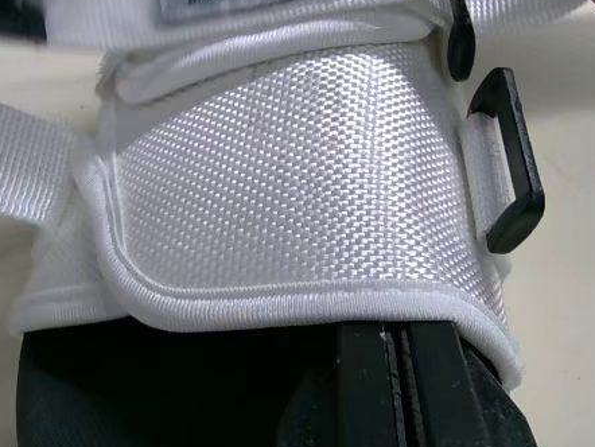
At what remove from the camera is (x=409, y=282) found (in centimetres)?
7.4

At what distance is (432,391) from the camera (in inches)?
2.41

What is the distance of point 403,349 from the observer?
68 mm

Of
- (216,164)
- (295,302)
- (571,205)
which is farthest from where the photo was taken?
(571,205)

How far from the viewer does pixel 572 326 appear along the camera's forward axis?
0.112 m

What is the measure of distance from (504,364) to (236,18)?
77 millimetres

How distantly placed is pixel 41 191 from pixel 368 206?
0.077 m

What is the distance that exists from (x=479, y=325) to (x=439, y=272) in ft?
0.034

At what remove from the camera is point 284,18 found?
3.84 inches

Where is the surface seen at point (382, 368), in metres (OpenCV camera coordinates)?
(0.011, 0.018, 0.065)

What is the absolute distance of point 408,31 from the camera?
4.07 inches

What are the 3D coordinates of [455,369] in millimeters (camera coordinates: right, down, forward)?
(20, 18, 64)

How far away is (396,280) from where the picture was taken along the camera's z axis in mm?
74

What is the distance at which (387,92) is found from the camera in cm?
9.7

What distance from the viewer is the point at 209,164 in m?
0.098

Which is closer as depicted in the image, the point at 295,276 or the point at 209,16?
the point at 295,276

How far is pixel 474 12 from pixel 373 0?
0.030 meters

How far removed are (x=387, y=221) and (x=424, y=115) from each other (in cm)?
3.0

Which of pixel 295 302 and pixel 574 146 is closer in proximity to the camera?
pixel 295 302

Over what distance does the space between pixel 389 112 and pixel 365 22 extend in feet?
0.058

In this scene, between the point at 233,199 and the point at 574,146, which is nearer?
the point at 233,199

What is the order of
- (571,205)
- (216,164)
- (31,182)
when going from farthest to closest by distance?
(571,205), (31,182), (216,164)

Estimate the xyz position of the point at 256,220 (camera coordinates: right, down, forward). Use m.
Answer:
(-0.007, 0.000, 0.087)
